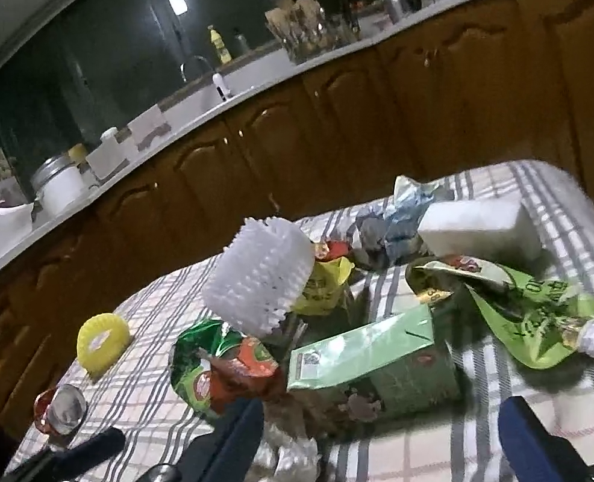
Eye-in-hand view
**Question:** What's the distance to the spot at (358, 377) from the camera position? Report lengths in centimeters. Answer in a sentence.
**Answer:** Along the camera's viewing axis, the spot at (358, 377) is 16.8 cm out.

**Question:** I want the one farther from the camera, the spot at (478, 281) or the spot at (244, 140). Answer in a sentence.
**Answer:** Of the two, the spot at (478, 281) and the spot at (244, 140), the farther is the spot at (244, 140).

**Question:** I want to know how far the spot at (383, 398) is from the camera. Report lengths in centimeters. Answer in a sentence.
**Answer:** The spot at (383, 398) lies at roughly 17.4 cm from the camera.

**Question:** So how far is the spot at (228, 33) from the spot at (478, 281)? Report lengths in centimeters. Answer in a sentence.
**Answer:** The real-world distance between the spot at (228, 33) and the spot at (478, 281) is approximately 214.8 cm.

